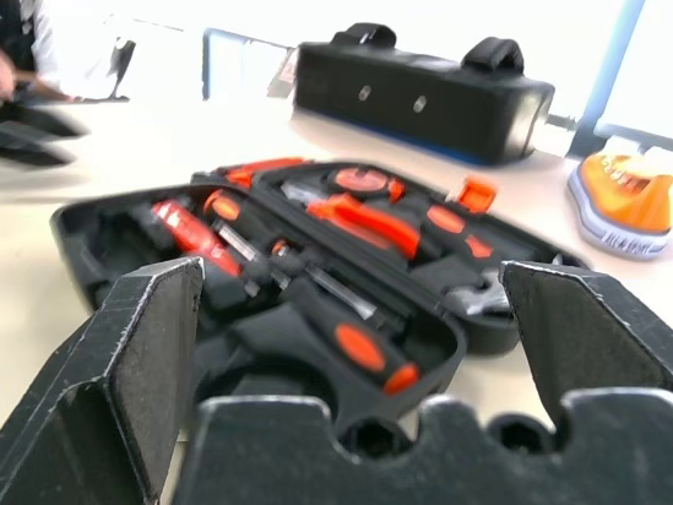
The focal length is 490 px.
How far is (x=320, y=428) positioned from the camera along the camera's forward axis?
50 millimetres

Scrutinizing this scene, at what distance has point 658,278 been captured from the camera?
1.331 feet

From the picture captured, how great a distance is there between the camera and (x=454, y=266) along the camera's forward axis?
1.026 ft

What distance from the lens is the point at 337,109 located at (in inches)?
28.58

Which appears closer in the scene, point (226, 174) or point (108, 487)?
point (108, 487)

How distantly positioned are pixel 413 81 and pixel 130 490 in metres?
0.644

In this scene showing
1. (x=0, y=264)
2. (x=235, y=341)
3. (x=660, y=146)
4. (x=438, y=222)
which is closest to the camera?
(x=235, y=341)

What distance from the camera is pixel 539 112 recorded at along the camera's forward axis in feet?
2.204

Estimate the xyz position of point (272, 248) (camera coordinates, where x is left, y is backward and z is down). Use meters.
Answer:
(0.040, -0.310, -0.003)

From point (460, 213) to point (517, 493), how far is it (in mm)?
362

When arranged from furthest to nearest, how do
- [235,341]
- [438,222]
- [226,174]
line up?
1. [226,174]
2. [438,222]
3. [235,341]

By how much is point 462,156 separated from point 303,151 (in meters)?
0.202

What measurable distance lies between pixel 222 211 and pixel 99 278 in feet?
0.397

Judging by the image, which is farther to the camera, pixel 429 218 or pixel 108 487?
pixel 429 218

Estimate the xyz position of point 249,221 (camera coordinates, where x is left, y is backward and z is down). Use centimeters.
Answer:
(5.9, -33.3, -2.2)

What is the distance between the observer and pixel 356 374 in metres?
0.215

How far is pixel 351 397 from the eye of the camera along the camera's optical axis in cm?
20.2

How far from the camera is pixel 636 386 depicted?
0.065 meters

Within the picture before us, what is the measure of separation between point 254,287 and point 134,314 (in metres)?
0.197

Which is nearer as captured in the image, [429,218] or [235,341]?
[235,341]

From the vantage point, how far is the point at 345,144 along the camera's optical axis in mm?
648

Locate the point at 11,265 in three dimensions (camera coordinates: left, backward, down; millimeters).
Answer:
(198, -288, 8)

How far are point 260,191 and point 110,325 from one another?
317mm
